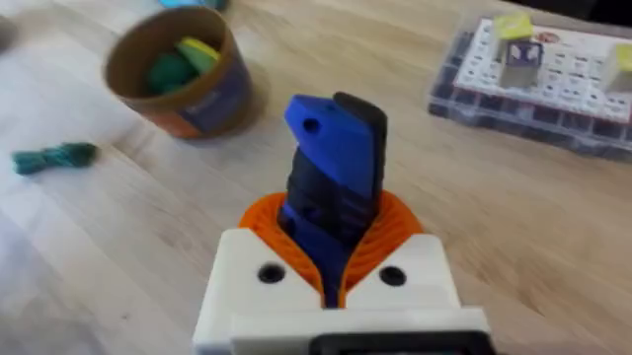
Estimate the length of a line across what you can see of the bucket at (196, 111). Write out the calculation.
True span ≈ 12.4 cm
Edges: (126, 104), (237, 48)
Span in pixels = √((237 − 126)² + (104 − 48)²) = 124 px
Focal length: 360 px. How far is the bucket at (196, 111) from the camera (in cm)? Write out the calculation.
Depth = focal length × true span / span in pixels = 360 × 12.4 / 124 = 36.0 cm
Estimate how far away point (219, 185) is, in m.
0.390
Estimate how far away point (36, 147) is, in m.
0.462
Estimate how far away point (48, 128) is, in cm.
47.3
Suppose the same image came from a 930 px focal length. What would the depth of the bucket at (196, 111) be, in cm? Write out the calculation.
Depth = focal length × true span / span in pixels = 930 × 12.4 / 124 = 93.0 cm
